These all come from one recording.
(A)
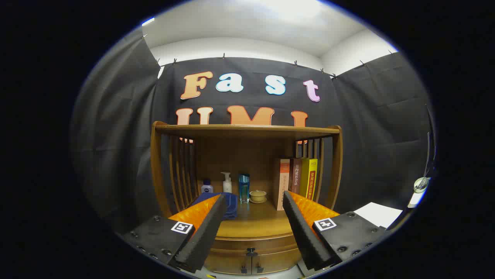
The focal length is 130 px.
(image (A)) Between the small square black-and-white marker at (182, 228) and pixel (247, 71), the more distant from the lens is pixel (247, 71).
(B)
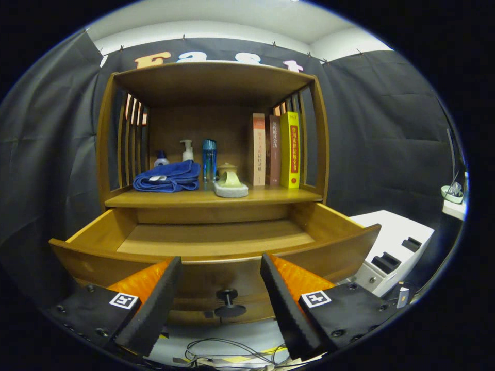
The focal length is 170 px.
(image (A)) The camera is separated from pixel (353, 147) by 0.942 meters.
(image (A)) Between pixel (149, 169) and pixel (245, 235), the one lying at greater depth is pixel (149, 169).
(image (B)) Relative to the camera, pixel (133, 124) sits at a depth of 0.433 meters.
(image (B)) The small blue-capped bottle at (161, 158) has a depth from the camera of 0.580 meters.
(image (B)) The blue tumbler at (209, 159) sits 0.613 meters from the camera.
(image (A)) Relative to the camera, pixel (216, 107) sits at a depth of 0.919 meters.
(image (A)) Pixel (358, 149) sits 0.897 meters from the camera.
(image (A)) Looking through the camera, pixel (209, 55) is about 1.010 meters away.
